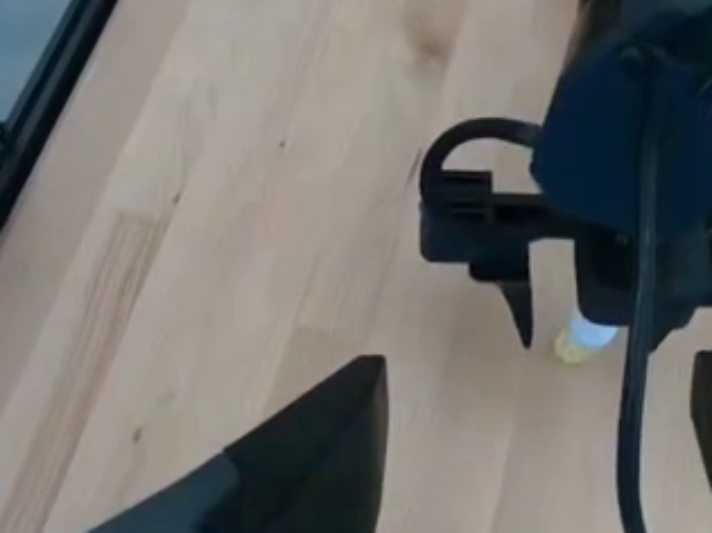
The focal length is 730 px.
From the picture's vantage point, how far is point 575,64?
20.3 cm

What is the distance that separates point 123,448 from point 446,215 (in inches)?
9.44

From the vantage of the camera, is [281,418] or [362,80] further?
[362,80]

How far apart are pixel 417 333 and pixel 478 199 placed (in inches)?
5.45

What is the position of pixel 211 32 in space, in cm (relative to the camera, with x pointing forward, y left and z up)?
(53.4, 9.9, 16.5)

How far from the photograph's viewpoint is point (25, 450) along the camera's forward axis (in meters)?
0.444

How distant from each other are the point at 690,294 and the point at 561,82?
104 millimetres

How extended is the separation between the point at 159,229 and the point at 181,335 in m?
0.072

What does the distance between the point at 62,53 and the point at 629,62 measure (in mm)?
450

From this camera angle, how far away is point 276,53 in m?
0.525

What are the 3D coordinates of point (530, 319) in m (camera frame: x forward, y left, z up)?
(0.370, -0.091, -0.027)

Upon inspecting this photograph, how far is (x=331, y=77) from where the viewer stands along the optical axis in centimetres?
51.6

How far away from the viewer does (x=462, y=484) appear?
41.6 cm

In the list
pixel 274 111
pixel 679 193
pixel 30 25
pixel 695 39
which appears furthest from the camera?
pixel 30 25

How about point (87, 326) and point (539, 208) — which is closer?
point (539, 208)

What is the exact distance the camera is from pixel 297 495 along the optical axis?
6.7 cm

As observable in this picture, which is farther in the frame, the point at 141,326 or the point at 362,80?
the point at 362,80

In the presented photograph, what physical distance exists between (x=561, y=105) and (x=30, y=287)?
1.235 feet

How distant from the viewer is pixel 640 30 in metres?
0.189

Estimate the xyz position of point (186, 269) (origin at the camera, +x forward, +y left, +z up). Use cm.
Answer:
(47.5, 10.2, -0.2)

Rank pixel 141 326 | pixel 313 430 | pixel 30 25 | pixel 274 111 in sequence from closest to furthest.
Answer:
pixel 313 430
pixel 141 326
pixel 274 111
pixel 30 25

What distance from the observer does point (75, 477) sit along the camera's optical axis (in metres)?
0.436

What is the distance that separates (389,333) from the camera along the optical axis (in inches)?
17.73
